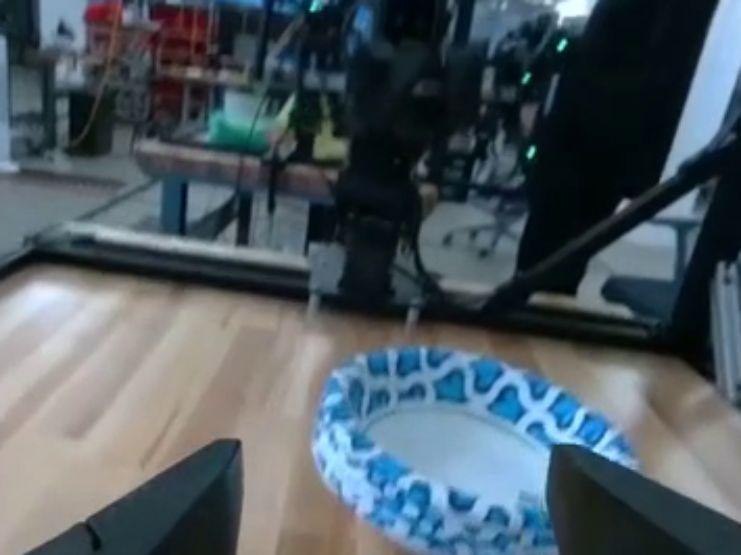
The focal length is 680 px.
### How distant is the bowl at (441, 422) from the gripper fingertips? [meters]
0.346

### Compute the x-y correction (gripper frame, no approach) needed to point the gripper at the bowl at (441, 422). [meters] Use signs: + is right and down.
0.052, 0.138

